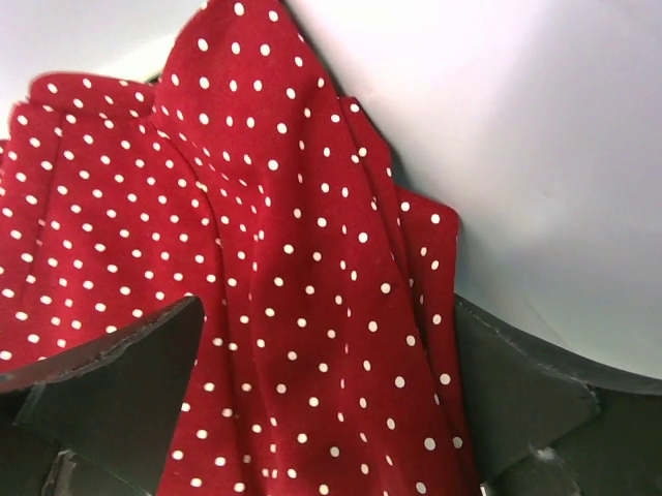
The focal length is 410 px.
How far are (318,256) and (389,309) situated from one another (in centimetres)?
3.4

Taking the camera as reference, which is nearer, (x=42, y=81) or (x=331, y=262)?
(x=331, y=262)

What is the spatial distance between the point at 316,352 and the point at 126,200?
4.81 inches

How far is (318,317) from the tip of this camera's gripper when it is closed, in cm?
0.7

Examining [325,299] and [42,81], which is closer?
[325,299]

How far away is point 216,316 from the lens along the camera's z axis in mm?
178

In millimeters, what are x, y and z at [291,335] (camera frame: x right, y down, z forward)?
(-16, 32, 149)

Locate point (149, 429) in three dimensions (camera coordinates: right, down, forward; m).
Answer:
(-0.049, 0.048, 0.107)

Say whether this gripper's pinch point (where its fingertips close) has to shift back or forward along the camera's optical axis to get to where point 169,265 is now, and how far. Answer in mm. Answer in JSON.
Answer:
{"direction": "forward", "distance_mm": 40}

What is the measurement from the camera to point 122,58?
26.6cm

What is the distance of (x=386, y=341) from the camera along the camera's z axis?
126 mm

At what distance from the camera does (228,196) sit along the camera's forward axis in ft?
0.60

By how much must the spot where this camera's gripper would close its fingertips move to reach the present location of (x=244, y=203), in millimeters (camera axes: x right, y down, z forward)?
(-33, -37, 26)

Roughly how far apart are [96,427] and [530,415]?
0.09 m

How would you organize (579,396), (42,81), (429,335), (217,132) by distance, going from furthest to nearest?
(42,81)
(217,132)
(429,335)
(579,396)

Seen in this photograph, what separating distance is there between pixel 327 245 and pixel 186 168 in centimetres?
9.3

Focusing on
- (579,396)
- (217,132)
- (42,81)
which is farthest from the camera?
(42,81)

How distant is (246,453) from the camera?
16.6 centimetres

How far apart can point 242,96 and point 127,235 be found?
3.65 inches

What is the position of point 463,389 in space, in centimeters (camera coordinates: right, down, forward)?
(3.8, 4.2, 12.1)

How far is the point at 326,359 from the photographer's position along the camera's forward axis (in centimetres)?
14.7

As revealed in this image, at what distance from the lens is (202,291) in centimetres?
18.2

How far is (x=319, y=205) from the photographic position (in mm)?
146

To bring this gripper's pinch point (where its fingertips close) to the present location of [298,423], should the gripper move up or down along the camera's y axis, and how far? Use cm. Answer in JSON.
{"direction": "down", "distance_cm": 4.4}

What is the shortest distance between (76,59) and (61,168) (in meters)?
0.10

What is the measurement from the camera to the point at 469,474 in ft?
0.37
